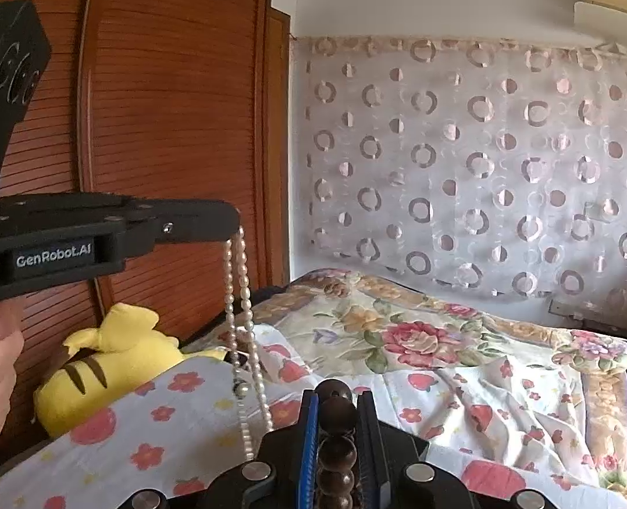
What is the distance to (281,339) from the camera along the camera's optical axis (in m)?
1.04

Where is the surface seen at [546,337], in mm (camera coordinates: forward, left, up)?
(1053, -827, -268)

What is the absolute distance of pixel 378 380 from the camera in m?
0.90

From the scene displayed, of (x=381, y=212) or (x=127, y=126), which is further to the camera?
(x=381, y=212)

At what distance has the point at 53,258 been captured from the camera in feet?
0.27

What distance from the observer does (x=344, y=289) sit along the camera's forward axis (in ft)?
4.51

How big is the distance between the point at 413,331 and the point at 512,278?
1042 mm

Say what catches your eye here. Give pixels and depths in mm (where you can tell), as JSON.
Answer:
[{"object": "pearl necklace", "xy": [241, 322]}, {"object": "bed", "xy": [485, 363], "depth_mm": 953}, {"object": "brown bead bracelet", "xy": [335, 462]}]

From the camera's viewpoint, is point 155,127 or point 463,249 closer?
point 155,127

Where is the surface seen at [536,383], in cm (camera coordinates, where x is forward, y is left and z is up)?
(83.2, -64.0, -35.0)

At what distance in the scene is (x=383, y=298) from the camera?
4.453ft

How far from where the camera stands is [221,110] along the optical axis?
3.734ft

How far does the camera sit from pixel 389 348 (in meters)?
1.04

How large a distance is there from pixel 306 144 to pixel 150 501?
7.780ft

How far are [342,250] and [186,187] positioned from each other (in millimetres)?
1422

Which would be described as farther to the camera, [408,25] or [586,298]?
[408,25]

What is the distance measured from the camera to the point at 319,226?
7.894 feet

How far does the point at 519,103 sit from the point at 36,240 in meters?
2.06
